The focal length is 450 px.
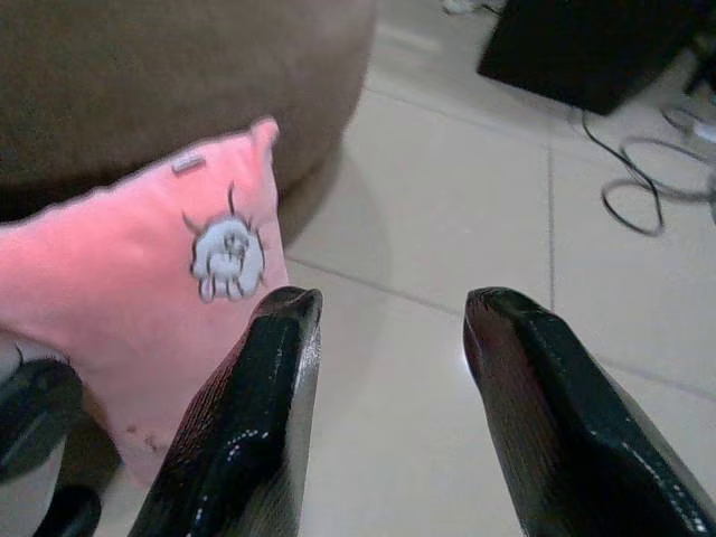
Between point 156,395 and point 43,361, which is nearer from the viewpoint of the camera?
point 43,361

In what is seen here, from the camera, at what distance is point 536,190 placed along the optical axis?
3.247 ft

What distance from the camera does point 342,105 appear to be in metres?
0.600

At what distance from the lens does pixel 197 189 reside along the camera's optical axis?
1.195 feet

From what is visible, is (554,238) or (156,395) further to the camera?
(554,238)

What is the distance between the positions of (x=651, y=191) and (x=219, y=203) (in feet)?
3.515

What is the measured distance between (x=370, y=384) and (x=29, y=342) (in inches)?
17.13

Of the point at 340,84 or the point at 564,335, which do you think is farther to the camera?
the point at 340,84

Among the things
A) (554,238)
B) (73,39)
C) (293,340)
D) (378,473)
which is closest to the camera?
(293,340)

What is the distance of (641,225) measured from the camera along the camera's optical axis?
98.8cm

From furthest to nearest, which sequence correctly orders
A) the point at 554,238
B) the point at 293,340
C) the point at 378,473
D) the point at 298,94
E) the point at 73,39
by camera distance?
the point at 554,238
the point at 378,473
the point at 298,94
the point at 73,39
the point at 293,340

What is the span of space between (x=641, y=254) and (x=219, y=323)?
34.76 inches

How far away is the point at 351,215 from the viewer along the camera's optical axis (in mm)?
861

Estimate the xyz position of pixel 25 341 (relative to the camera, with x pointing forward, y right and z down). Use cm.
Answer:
(34.3, -24.7, 5.8)

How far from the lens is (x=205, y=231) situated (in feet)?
1.202

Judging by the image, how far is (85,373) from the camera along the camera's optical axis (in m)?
0.381

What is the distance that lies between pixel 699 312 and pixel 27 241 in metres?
1.049

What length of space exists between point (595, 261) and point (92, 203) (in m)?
0.875

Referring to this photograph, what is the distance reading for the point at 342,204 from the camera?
2.865ft

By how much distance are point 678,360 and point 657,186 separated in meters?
0.478

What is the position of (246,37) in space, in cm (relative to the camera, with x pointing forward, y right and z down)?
(45.2, -10.8, -22.4)

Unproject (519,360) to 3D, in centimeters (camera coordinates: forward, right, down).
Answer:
(7.2, 2.6, 1.5)

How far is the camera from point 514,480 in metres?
0.078
